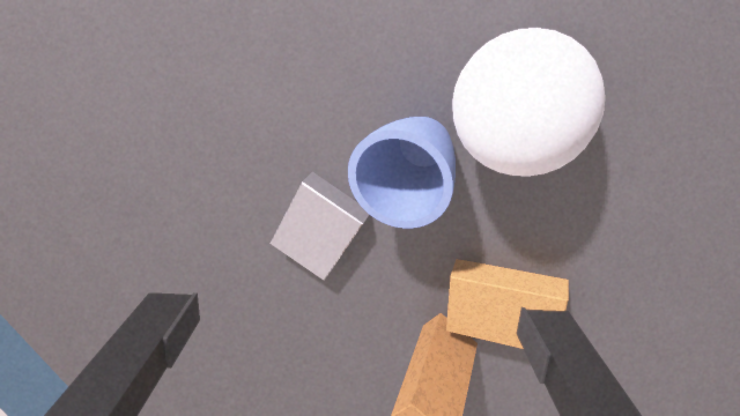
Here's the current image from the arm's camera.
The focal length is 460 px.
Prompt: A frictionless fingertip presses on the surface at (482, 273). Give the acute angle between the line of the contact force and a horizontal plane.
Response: 0°

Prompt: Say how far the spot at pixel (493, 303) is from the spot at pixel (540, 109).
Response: 15 cm

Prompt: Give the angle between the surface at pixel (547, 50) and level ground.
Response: 62°

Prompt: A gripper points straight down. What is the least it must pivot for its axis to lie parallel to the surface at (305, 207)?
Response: 90°

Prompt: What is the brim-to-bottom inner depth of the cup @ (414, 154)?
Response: 5 cm

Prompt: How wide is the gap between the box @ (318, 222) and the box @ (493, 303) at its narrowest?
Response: 7 cm

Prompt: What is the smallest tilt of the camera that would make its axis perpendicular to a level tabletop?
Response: 36°

